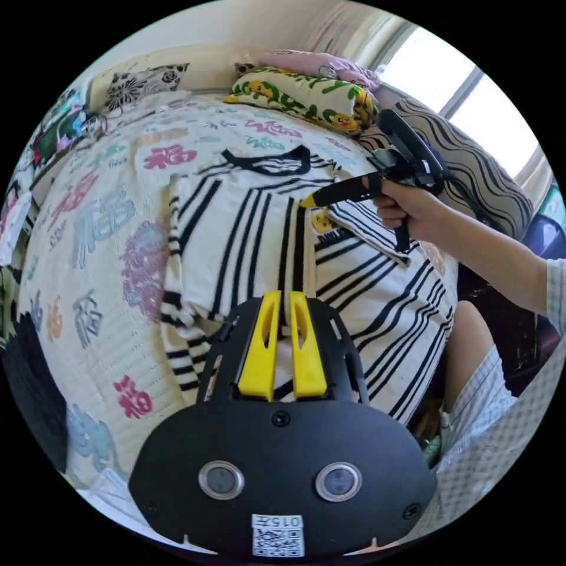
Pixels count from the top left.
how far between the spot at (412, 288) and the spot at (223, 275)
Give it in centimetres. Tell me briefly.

Straight line: 37.9 cm.

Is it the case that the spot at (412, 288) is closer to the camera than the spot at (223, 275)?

No.

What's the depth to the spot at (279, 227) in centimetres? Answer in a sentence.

I'd estimate 25.7 cm.

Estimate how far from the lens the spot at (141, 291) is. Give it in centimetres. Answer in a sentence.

That's 16.3 cm.

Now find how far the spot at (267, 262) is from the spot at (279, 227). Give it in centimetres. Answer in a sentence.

I'd say 7.2 cm.

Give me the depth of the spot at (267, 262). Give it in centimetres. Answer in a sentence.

I'd estimate 22.7 cm.

